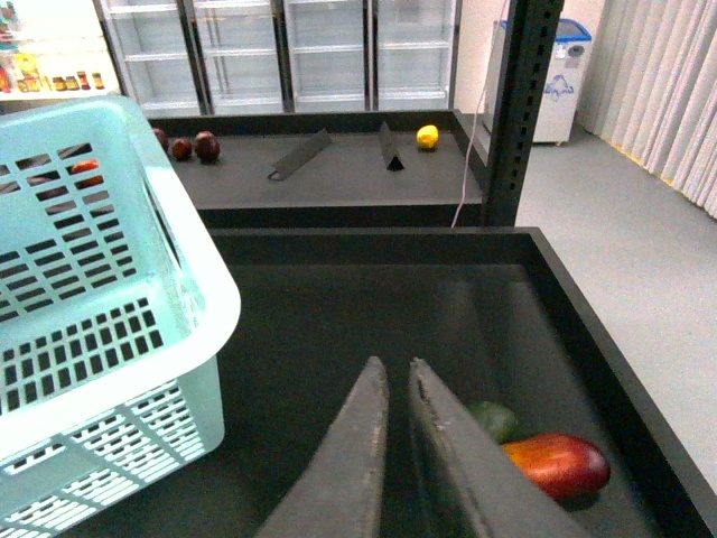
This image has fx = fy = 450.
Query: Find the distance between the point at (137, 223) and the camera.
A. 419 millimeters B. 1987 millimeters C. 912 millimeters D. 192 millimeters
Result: A.
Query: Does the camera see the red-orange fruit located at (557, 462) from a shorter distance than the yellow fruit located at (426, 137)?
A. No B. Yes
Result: B.
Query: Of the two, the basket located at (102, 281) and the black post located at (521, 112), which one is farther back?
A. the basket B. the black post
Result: B.
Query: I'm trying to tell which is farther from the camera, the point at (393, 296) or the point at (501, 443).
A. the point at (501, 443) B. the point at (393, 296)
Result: B.
